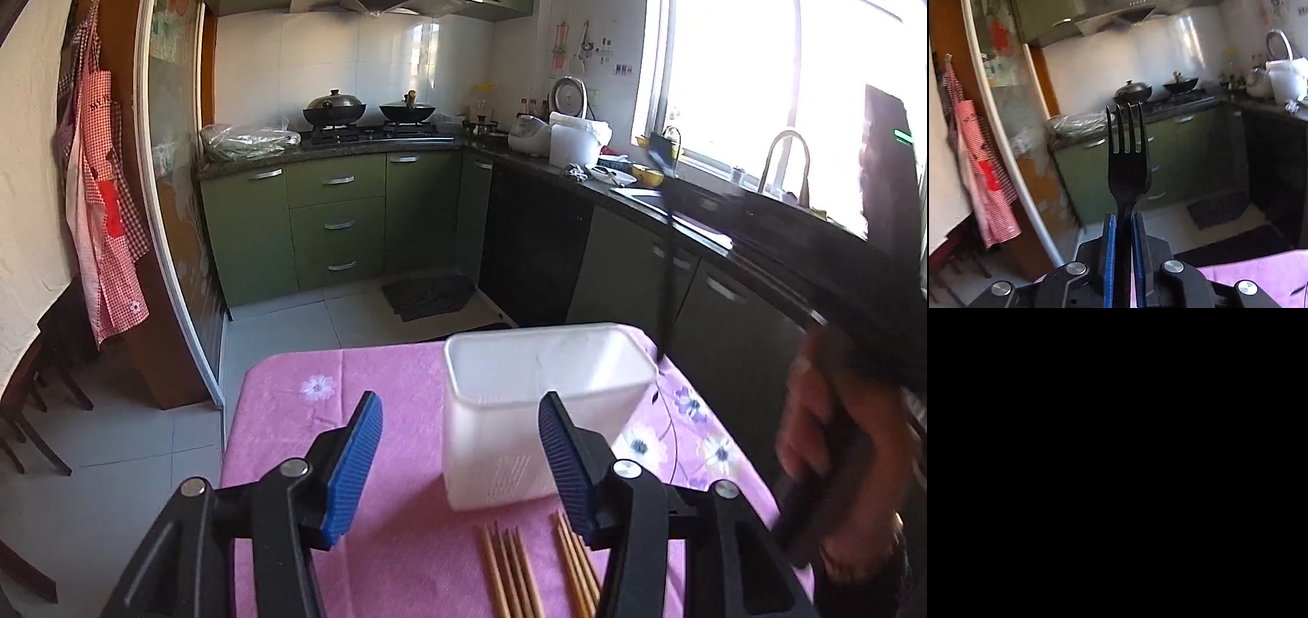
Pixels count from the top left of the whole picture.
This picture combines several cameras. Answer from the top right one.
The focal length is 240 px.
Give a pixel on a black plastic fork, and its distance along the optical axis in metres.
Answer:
(1127, 171), 0.137 metres

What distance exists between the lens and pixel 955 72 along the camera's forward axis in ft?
3.380

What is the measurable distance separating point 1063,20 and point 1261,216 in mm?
2012

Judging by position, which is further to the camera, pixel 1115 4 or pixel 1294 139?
pixel 1115 4

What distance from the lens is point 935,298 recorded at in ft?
4.395

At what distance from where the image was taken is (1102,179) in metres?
1.772

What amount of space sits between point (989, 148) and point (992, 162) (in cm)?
7.7

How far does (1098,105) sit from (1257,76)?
135.5 cm

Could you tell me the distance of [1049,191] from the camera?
1511 mm

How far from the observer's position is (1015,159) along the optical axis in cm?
119.3

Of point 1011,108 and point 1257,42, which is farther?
point 1257,42

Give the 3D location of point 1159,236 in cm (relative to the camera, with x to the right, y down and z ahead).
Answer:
(29.2, 58.5, 162.6)

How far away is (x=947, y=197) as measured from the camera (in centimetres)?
94.8

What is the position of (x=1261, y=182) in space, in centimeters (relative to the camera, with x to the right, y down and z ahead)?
(88.6, 16.9, 129.2)

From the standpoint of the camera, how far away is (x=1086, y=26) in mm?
1667

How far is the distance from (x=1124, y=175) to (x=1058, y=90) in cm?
212.4

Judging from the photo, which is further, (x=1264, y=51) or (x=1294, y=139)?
(x=1264, y=51)

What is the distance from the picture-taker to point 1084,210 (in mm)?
1870
